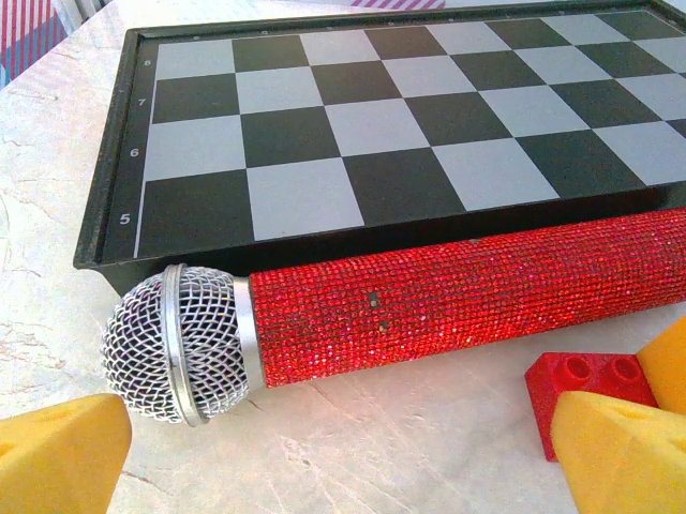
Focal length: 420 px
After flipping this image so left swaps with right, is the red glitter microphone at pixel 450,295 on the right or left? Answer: left
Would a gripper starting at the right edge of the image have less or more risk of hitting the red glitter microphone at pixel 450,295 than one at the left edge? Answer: more
